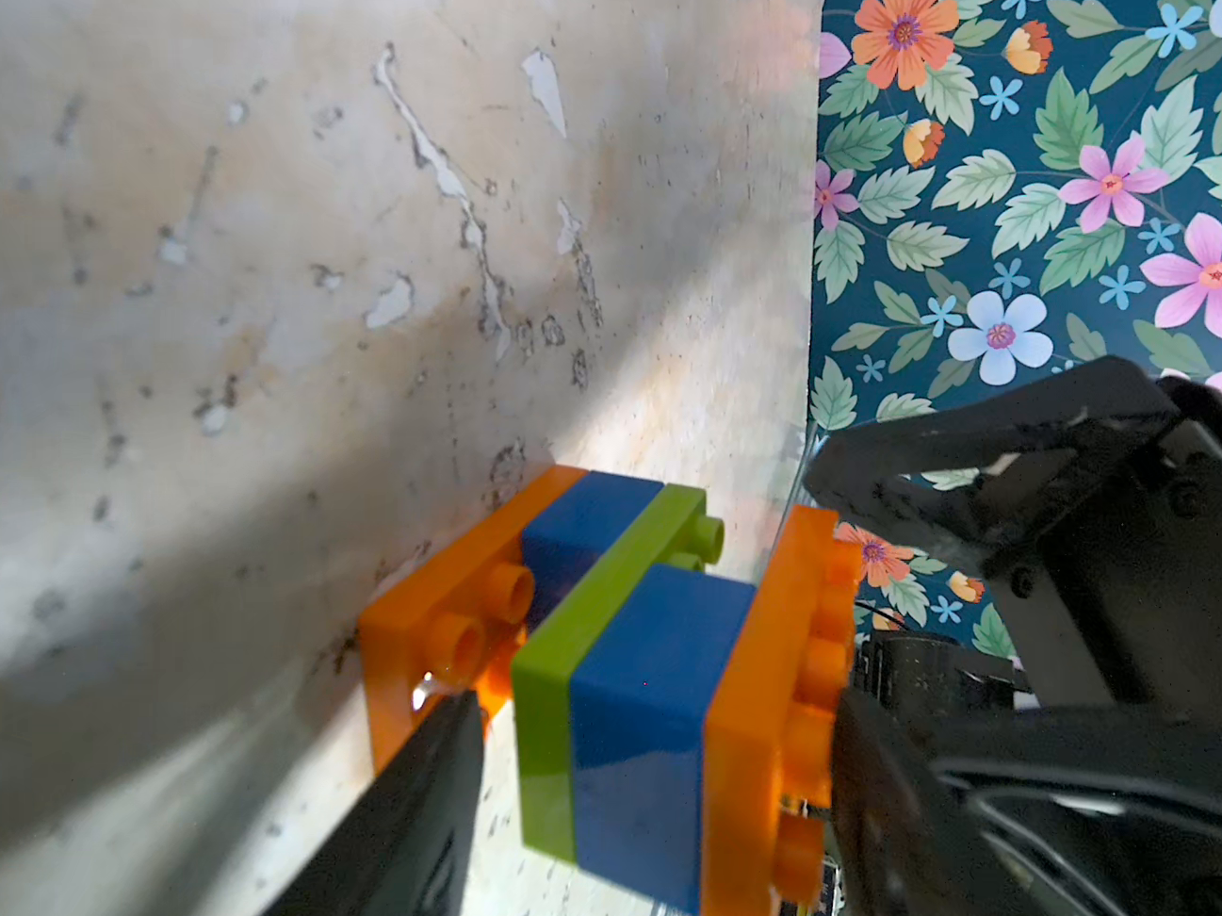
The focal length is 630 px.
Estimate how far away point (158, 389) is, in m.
0.071
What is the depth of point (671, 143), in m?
0.218
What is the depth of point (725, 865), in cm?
8.1
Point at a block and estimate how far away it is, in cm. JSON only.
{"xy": [648, 675], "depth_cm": 8.4}
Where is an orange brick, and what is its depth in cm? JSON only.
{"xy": [767, 733], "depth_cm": 7.7}
